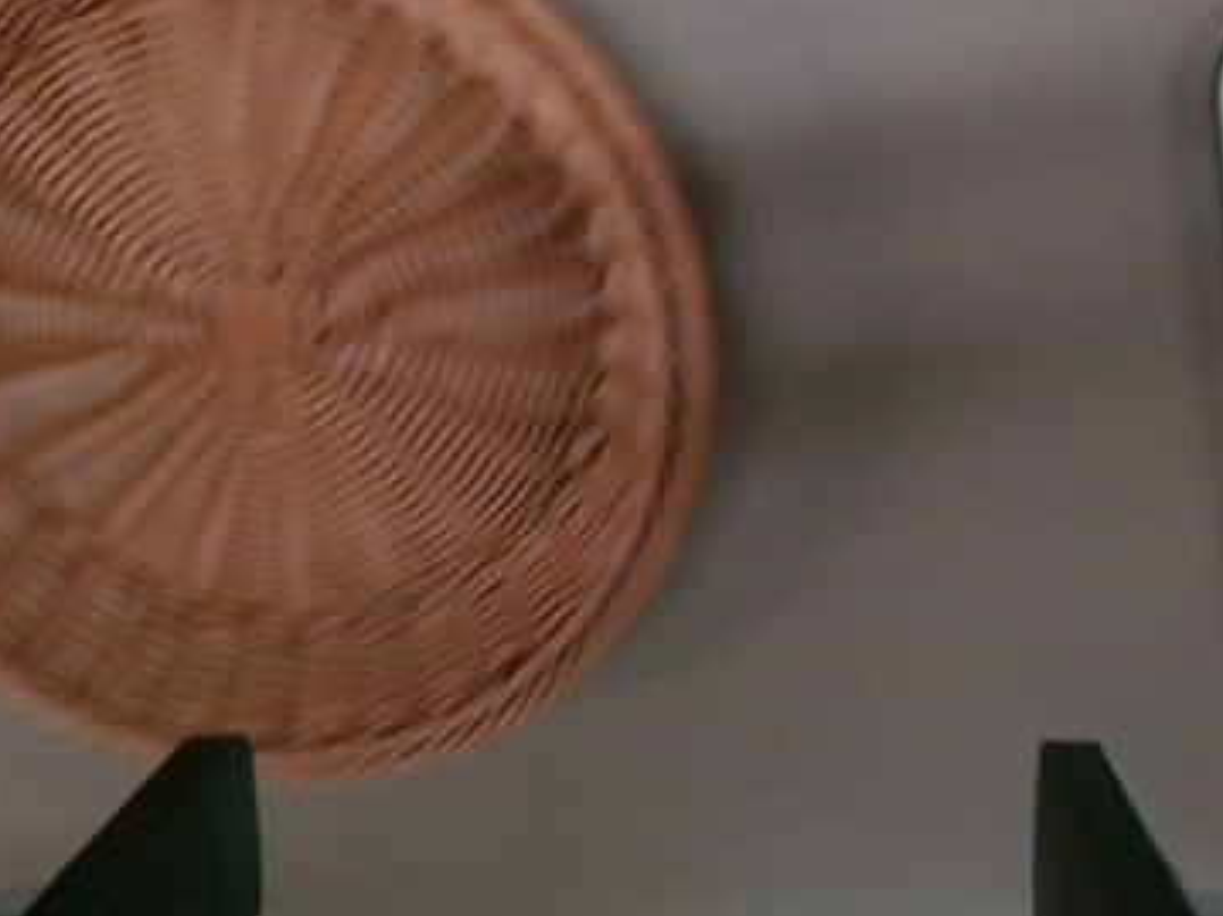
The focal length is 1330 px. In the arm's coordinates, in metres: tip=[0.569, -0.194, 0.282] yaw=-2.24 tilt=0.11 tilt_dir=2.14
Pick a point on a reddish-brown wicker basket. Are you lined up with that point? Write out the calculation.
Reddish-brown wicker basket: at (226, 335)
Going straight down, the gripper lands at: (743, 265)
Offset right in the picture: about -0.170 m
Offset up in the picture: about -0.021 m
Picture right, in the arm's axes = (cos(yaw), sin(yaw)) = (cos(-2.24), sin(-2.24)) = (-0.620, -0.784)
Picture up, in the arm's axes = (-sin(yaw), cos(yaw)) = (0.784, -0.620)
Move = offset right * picture right + offset up * picture up = -0.170 * (-0.620, -0.784) + (-0.021) * (0.784, -0.620) = (0.089, 0.146) m
New position = tip + move = (0.569, -0.194) + (0.089, 0.146) = (0.658, -0.048) m
Distance to move = sqrt(0.089^2 + 0.146^2) = 0.171 m
Lined up (within 0.02 m)? 0.171 >= 0.02, so no
